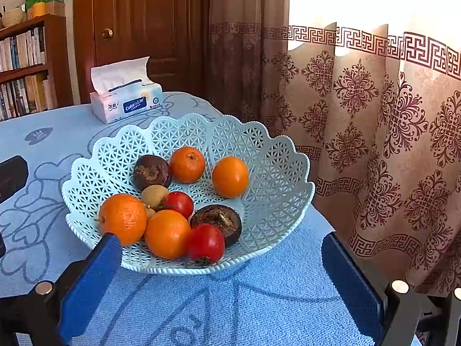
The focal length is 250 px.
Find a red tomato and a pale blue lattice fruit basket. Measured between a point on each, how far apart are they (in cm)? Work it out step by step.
Red tomato: pixel (180, 202), depth ≈ 21.1 cm
Pale blue lattice fruit basket: pixel (273, 206), depth ≈ 21.7 cm
Gap across the image ≈ 8.1 cm
Depth gap = 21.7 - 21.1 = 0.6 cm
Total distance = sqrt(gap across the image^2 + depth gap^2) = sqrt(8.1^2 + 0.6^2) = 8.1 cm
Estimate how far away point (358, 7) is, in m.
0.436
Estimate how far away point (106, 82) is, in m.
0.426
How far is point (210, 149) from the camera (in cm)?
29.6
